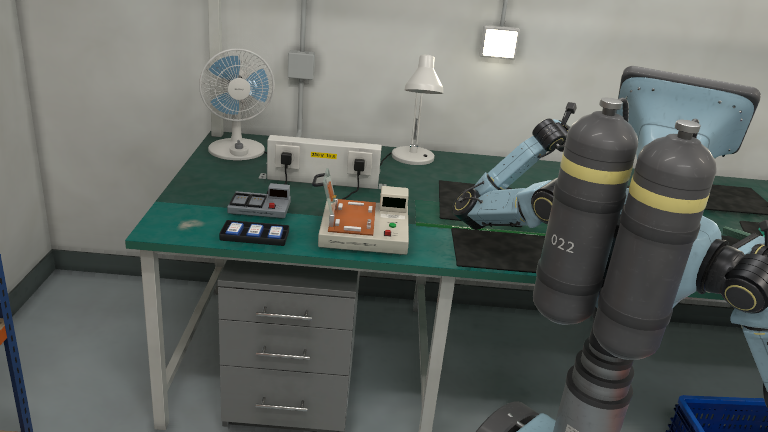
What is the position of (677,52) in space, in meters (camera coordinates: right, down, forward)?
(1.141, -0.636, 2.635)

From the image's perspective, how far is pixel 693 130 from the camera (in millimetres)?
1241

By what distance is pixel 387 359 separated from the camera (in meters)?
2.730

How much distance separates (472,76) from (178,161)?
1.281m

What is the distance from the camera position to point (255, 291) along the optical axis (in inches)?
81.03

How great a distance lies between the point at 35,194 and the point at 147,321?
1.179 meters

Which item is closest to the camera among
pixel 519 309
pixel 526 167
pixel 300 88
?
pixel 526 167

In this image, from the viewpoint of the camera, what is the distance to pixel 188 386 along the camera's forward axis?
2.487m

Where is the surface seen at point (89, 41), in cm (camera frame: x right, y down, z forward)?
(-115.9, -68.7, 266.7)

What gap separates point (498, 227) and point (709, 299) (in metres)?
0.658

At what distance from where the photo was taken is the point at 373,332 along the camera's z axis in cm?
288.7

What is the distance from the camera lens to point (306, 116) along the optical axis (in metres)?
2.781

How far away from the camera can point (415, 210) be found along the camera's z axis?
7.373 feet

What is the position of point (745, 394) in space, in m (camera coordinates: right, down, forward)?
(1.455, 0.718, 2.727)

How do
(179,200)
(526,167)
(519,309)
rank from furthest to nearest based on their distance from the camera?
(519,309) > (179,200) > (526,167)

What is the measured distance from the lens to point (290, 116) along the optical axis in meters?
2.783

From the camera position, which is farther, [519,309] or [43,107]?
[519,309]

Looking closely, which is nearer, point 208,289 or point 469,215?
point 469,215

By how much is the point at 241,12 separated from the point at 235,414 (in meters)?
1.487

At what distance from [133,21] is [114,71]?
224 mm

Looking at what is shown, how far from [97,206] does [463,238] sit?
1.755m

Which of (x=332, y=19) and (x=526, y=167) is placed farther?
(x=332, y=19)

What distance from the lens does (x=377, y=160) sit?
91.86 inches
